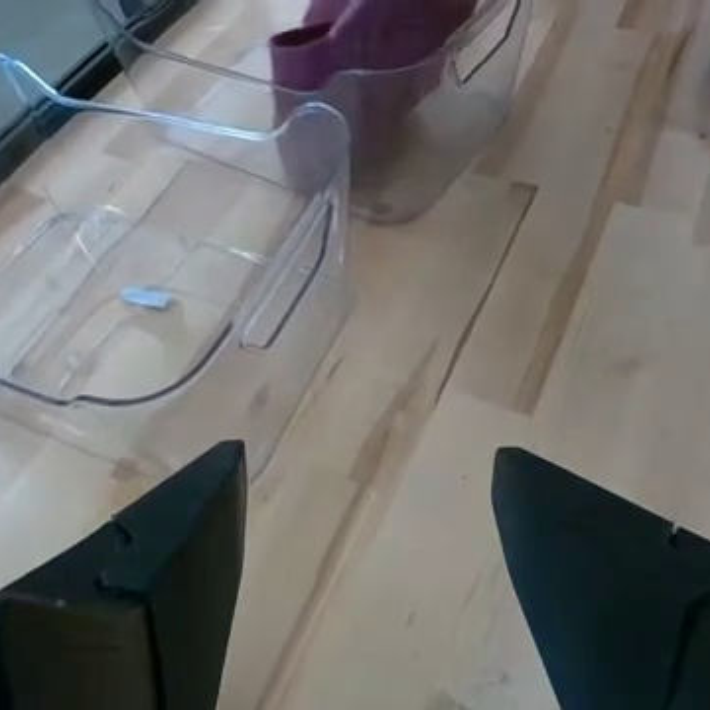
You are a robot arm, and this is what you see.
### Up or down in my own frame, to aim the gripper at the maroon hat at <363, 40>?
up

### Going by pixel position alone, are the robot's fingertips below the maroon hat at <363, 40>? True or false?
true

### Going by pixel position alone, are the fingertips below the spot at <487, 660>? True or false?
false

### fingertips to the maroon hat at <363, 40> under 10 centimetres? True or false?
false

